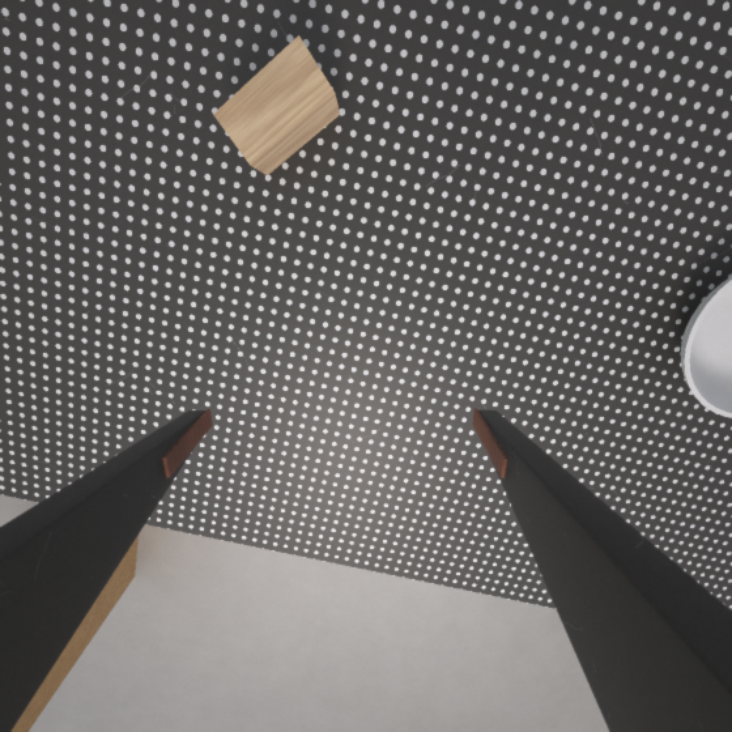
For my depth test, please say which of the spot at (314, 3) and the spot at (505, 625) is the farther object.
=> spot at (505, 625)
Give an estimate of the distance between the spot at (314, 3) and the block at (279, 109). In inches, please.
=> 2.6
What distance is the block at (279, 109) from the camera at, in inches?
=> 7.1
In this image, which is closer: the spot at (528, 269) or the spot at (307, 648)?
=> spot at (528, 269)
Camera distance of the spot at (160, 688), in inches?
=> 63.8
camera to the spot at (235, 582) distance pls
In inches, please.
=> 56.0
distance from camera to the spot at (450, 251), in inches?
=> 9.1
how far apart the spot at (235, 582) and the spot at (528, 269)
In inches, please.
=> 62.4
